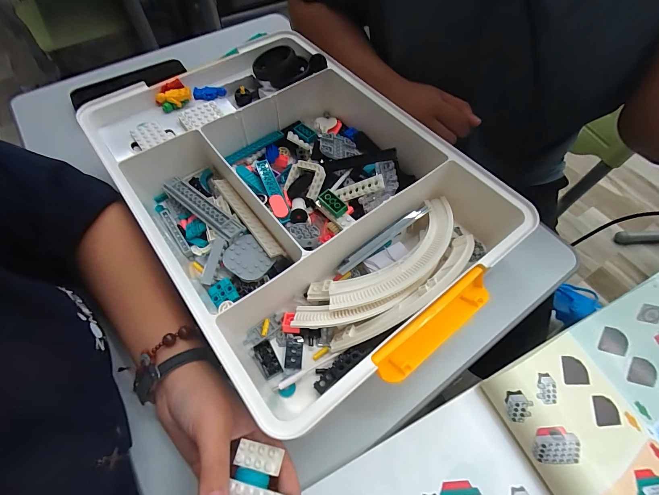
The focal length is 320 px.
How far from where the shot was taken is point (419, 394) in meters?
0.297

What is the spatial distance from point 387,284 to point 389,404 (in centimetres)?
11.0

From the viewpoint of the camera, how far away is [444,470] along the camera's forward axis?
0.855 feet

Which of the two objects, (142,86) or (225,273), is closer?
(225,273)

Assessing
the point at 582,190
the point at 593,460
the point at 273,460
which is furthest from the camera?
the point at 582,190

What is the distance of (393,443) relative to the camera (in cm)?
27.2

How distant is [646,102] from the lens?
13.98 inches

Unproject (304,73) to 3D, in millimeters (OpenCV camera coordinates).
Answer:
(-33, -230, 425)

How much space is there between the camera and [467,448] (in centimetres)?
26.7

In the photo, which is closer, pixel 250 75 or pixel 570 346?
pixel 570 346

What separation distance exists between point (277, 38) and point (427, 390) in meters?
0.482

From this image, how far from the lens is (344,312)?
0.958ft

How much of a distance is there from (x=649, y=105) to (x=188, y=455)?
1.891 feet

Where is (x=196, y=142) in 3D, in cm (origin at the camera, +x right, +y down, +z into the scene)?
(-15.4, -12.2, 37.3)

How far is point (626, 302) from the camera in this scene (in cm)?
33.8

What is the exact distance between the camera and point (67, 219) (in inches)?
10.92

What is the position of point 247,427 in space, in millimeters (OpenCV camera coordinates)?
(-62, 136, 244)

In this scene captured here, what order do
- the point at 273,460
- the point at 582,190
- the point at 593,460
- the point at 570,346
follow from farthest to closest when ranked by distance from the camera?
the point at 582,190
the point at 570,346
the point at 593,460
the point at 273,460

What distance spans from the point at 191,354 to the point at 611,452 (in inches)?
13.47

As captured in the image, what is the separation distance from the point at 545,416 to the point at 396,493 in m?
0.135

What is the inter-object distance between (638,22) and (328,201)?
38.3 cm

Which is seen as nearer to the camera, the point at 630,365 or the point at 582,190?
the point at 630,365

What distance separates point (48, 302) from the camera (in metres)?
0.226
